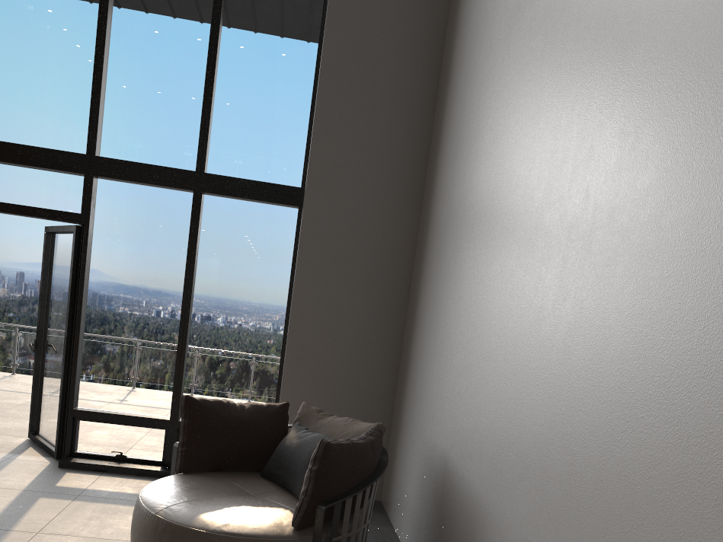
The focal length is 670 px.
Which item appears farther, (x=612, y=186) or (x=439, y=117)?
(x=439, y=117)

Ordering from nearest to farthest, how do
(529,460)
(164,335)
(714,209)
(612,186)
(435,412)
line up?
1. (714,209)
2. (612,186)
3. (529,460)
4. (435,412)
5. (164,335)

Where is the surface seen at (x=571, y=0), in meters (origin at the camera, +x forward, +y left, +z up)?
(2.95, -0.85, 1.08)

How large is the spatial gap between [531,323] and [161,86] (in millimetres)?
4128

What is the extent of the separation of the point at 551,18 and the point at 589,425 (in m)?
1.91

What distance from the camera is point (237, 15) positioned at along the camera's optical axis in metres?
5.81

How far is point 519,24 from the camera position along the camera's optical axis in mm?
3656

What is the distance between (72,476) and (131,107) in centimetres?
299

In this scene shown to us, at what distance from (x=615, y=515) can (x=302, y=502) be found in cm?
190

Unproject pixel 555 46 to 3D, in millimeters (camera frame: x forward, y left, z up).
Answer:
(3036, -822, 935)

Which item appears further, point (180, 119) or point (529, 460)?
point (180, 119)

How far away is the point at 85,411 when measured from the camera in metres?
5.39

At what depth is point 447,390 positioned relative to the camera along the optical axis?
387 centimetres

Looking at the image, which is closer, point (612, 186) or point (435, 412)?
point (612, 186)

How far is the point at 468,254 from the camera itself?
3.89 meters

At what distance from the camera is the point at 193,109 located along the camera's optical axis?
18.8 ft

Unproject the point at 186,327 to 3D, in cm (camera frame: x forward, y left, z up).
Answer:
(552, 145, -47)

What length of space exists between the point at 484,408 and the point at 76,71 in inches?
173

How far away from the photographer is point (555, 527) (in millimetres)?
2160

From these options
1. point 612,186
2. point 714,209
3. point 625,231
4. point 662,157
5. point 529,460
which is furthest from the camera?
point 529,460

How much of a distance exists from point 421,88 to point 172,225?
231 cm

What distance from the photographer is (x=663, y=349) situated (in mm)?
1753

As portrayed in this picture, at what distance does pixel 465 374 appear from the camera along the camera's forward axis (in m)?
3.54
